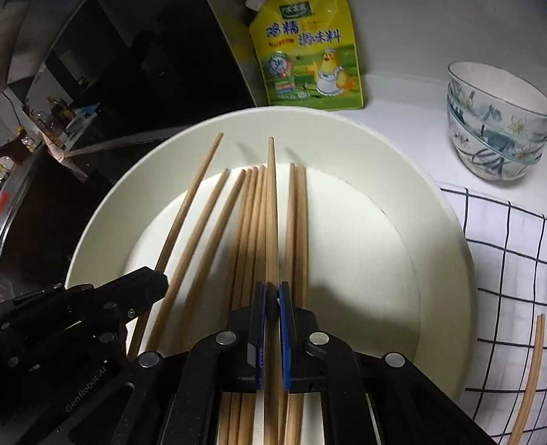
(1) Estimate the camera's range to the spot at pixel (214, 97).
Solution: 28.3 cm
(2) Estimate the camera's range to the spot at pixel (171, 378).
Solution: 6.1 cm
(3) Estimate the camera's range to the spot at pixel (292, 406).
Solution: 11.3 cm
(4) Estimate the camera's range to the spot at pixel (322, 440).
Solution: 10.1 cm
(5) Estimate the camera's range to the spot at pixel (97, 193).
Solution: 28.4 cm
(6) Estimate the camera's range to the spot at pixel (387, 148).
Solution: 13.1 cm
